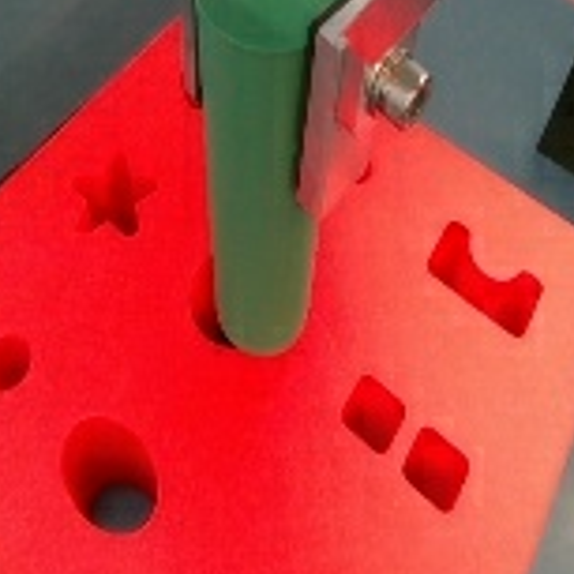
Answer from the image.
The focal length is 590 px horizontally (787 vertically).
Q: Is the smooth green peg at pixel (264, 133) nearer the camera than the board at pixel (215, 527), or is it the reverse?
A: smooth green peg
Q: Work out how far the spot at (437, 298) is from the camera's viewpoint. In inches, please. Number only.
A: 9.4
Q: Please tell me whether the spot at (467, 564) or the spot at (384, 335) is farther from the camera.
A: spot at (384, 335)
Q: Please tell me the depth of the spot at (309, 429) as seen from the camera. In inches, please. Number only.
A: 8.3
